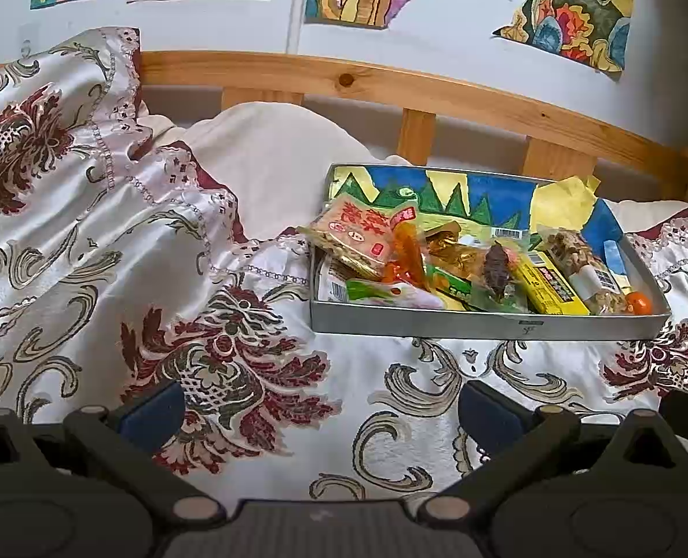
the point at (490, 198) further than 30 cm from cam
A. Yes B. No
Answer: A
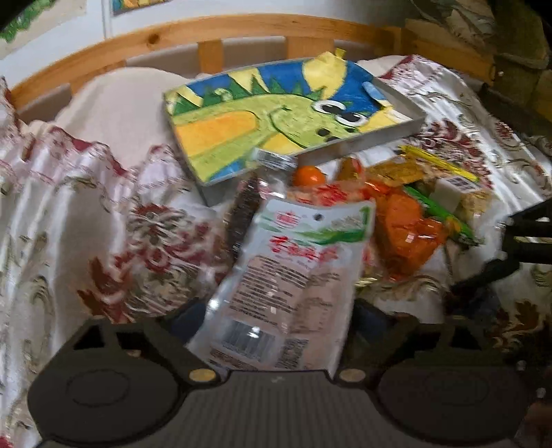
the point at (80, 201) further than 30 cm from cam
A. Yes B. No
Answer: B
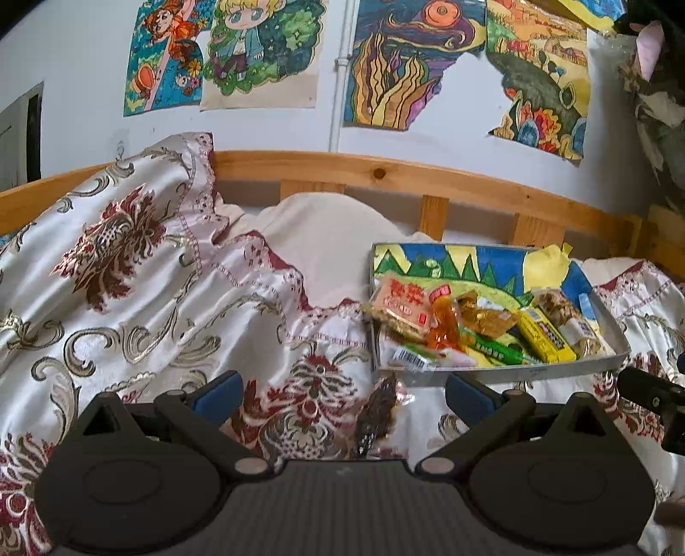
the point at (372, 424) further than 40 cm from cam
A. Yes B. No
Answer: B
